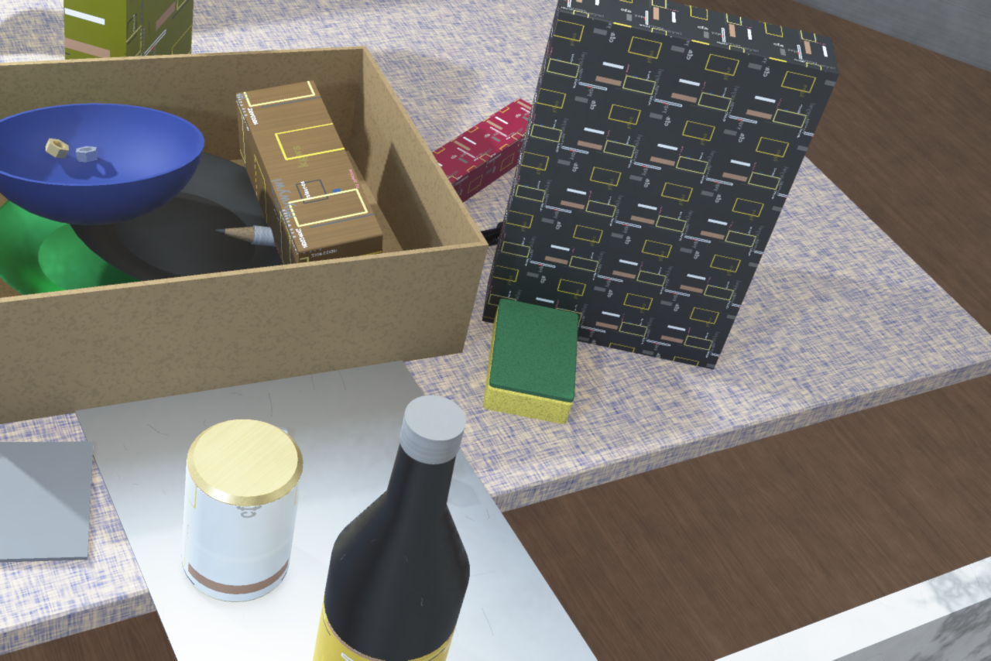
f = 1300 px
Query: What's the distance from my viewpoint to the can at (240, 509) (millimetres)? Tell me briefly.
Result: Depth: 813 mm.
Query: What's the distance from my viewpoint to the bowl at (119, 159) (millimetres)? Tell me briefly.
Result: Depth: 1090 mm.
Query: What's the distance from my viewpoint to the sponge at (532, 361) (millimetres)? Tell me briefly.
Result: Depth: 1074 mm.
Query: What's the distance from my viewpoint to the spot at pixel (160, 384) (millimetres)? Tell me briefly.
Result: Depth: 996 mm.
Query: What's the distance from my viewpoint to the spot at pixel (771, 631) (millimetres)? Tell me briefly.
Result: Depth: 1801 mm.
